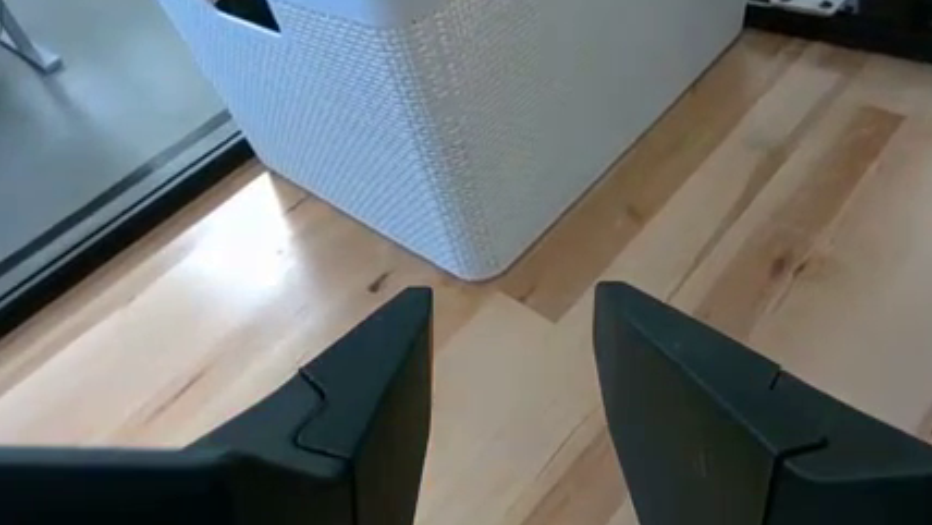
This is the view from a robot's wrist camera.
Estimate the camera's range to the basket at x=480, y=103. Close to 14.5 inches.
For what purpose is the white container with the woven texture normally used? Storing household items
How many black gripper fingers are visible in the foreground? Two
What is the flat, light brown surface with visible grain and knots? A wooden floor
